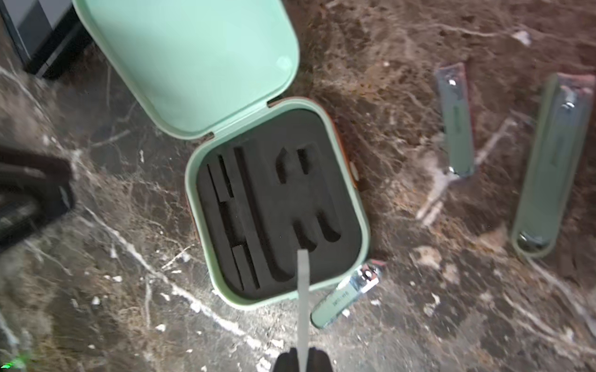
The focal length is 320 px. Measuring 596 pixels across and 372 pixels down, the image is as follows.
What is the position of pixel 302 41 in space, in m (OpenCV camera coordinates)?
(0.003, -0.090, 0.212)

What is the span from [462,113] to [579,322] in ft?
0.38

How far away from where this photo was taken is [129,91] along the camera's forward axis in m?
0.26

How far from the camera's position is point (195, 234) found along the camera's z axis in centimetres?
23.5

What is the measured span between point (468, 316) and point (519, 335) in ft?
0.08

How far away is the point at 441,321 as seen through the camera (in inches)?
7.09

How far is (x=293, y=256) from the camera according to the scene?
0.20 m

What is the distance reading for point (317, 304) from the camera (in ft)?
0.67

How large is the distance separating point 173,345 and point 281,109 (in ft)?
0.60

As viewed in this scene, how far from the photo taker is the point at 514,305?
169mm

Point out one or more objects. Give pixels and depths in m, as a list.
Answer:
- foam insert (270, 212): 0.206 m
- small clipper (455, 119): 0.173 m
- mint green case (182, 22): 0.186 m

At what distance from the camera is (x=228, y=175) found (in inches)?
8.42

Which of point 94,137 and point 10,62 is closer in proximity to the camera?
point 94,137

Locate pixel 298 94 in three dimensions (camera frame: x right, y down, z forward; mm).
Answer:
(0, -57, 212)

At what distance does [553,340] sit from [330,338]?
0.12 metres

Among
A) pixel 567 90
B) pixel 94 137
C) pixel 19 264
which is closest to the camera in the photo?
pixel 567 90

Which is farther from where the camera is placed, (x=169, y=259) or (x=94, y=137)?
(x=94, y=137)

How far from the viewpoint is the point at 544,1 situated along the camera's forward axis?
0.553ft
